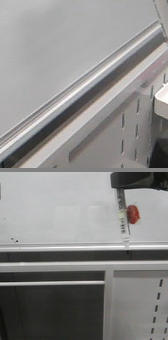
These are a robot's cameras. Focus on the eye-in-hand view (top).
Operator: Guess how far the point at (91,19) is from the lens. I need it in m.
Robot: 0.408 m
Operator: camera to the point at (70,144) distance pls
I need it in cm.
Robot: 43.5 cm
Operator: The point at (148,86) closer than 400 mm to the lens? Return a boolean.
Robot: false
